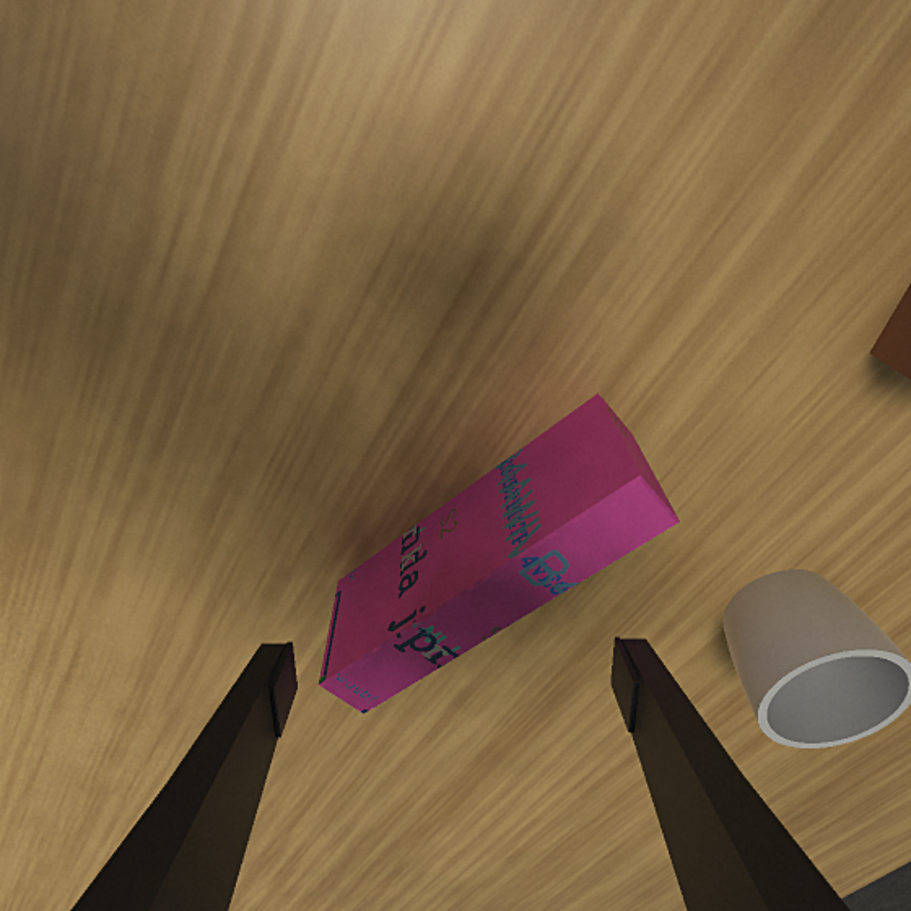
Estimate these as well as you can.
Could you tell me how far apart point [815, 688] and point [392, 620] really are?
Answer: 6.5 inches.
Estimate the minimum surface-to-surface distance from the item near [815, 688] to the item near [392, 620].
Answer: 3.2 inches.
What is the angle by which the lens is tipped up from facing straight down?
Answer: 32°.
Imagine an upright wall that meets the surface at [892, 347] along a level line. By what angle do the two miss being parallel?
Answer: 0°.
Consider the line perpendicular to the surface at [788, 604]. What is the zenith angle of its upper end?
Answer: 83°.
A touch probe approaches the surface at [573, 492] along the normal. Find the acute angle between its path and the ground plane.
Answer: 0°.
